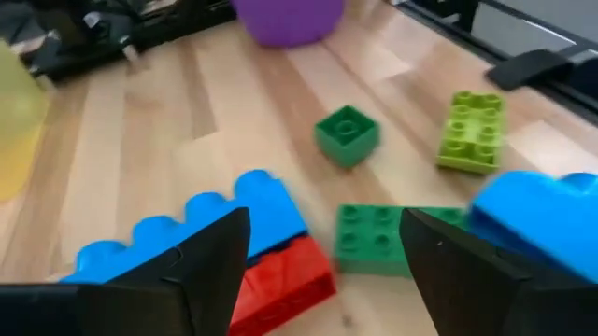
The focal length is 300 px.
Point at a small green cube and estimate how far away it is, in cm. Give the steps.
Location: (348, 135)
Opposite edges: (329, 116), (368, 156)
Size in pixels = √((368 - 329)² + (156 - 116)²) = 56 px
Real size ≈ 3.8 cm
Depth = focal length · real size / size in pixels = 300 · 3.8 / 56 = 20.4 cm
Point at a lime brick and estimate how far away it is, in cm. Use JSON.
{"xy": [472, 131], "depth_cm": 18.3}
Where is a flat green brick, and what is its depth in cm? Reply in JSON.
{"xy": [375, 237], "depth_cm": 15.0}
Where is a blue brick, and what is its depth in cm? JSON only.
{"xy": [271, 202], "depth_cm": 15.7}
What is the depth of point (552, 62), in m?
0.227
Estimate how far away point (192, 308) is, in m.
0.062
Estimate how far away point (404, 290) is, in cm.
15.0
